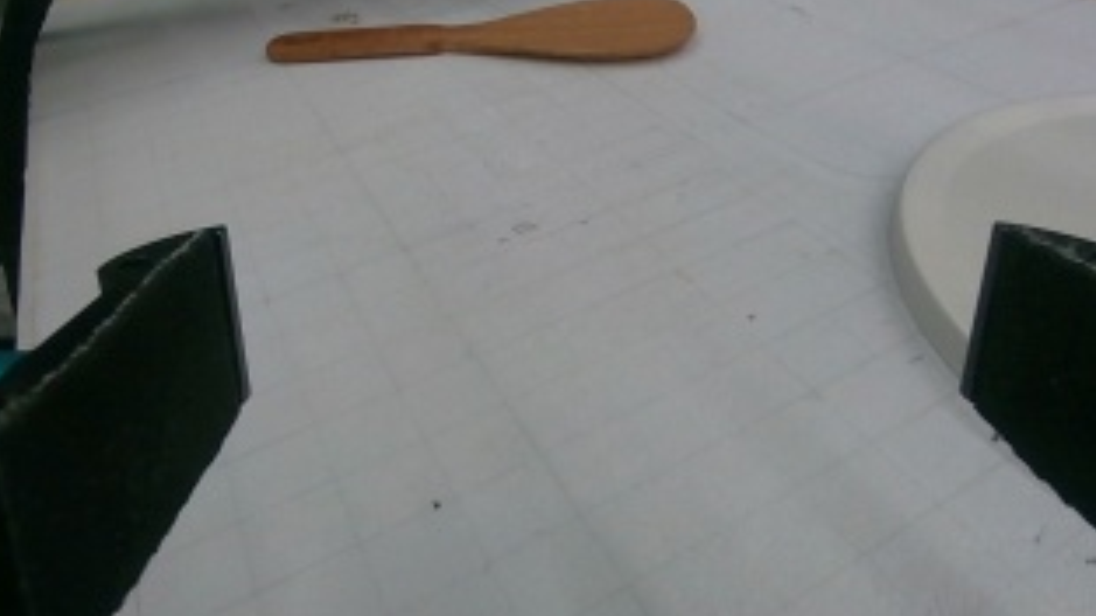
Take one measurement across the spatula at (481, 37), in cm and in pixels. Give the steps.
Physical size ≈ 22.0 cm
Endpoints: (267, 54), (693, 21)
Size in pixels = sqrt((693 - 267)^2 + (54 - 21)^2) = 427 px
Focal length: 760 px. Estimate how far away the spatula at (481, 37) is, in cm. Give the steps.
Depth = focal length * physical size / size in pixels = 760 * 22.0 / 427 = 39.2 cm
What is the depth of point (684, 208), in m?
0.27
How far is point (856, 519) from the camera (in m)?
0.17
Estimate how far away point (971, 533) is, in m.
0.17
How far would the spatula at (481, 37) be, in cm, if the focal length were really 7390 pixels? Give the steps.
Depth = focal length * physical size / size in pixels = 7390 * 22.0 / 427 = 380.7 cm
